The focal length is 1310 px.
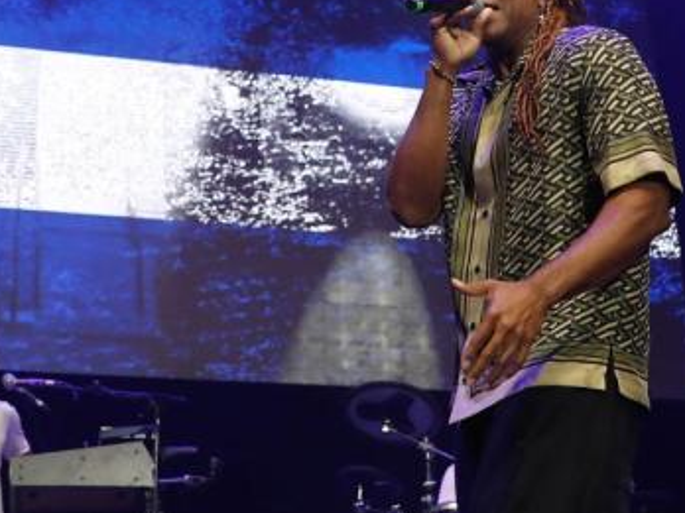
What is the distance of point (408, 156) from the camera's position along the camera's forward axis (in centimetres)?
227

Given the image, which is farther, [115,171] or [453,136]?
[115,171]

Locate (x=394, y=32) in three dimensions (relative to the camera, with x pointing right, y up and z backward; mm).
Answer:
(263, 1136, -6608)

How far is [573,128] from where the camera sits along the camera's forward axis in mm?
2113

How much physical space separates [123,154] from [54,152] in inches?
12.6

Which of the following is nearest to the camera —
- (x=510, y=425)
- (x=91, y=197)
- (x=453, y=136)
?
(x=510, y=425)

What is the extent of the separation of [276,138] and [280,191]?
272 mm

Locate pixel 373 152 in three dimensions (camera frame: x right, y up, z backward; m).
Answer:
(0.15, 0.51, -6.40)

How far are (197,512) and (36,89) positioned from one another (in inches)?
95.2

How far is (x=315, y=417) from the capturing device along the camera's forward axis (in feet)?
23.0

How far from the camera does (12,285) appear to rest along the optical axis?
574 centimetres

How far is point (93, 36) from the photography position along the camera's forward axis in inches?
240

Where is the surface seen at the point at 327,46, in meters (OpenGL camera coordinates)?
(-0.07, 1.04, -6.44)

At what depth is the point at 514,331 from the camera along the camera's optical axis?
1.76 meters

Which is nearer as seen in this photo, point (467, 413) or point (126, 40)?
point (467, 413)

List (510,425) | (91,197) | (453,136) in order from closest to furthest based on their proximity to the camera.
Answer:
(510,425) → (453,136) → (91,197)

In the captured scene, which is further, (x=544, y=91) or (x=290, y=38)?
(x=290, y=38)

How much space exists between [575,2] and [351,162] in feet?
12.9

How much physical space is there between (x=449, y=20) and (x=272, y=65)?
416cm

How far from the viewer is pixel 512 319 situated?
175 cm

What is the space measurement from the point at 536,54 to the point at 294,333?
3.93 meters

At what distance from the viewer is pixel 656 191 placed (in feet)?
6.43

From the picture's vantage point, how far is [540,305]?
1777 mm
